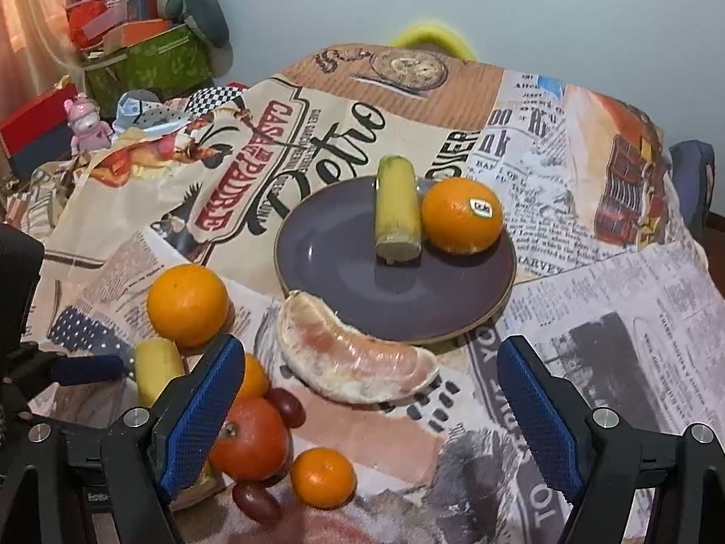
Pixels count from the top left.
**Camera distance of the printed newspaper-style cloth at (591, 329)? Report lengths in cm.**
Roughly 25.4 cm from the viewpoint.

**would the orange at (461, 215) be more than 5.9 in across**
no

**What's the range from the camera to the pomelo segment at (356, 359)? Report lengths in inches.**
8.6 in or so.

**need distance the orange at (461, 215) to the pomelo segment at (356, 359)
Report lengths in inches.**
Close to 5.3 in.

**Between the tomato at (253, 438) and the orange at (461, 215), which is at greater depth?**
The orange is deeper.

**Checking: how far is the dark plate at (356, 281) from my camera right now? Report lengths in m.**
It's 0.291 m away.

